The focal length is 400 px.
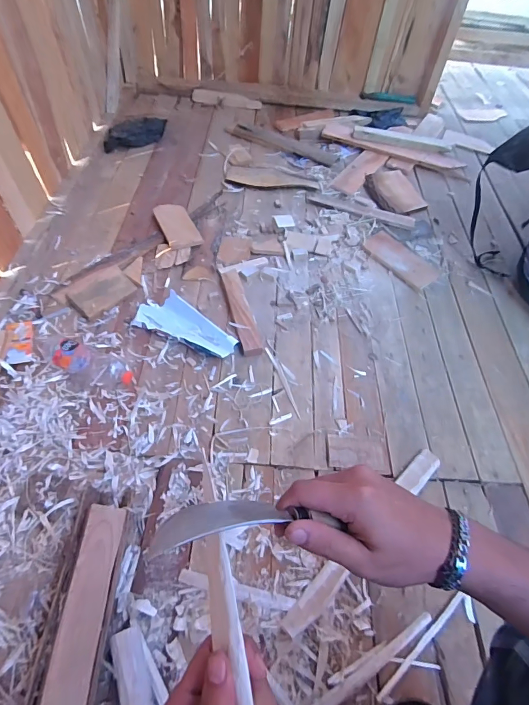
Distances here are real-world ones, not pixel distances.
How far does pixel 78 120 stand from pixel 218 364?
107.2cm

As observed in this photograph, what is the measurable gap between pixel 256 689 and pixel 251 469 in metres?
0.579

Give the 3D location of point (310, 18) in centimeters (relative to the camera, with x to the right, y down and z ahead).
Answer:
(18.6, -136.1, 163.0)

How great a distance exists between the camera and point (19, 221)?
41.97 inches

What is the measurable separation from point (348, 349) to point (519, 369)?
440 mm

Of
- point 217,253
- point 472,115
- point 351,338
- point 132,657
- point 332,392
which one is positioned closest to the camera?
point 132,657

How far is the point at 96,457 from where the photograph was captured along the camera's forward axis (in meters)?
0.784

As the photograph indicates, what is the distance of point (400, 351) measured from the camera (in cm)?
102.4

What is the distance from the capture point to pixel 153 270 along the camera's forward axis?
1112 mm

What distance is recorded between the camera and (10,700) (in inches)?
22.27

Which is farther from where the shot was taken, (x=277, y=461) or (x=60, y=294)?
(x=60, y=294)

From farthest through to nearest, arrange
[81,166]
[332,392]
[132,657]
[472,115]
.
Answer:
1. [472,115]
2. [81,166]
3. [332,392]
4. [132,657]

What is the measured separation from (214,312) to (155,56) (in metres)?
1.430

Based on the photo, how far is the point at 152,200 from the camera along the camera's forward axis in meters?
1.322

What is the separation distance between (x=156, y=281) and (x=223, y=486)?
1.948 feet

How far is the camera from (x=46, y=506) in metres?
0.707

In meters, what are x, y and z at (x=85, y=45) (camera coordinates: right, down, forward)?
(-0.628, -1.075, 1.402)

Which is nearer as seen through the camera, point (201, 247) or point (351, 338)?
point (351, 338)

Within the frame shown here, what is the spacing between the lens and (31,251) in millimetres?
1069

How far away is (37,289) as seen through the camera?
3.338 ft

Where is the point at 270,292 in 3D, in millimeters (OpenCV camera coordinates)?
(16, -166, 1099)

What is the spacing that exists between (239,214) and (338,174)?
0.460 m
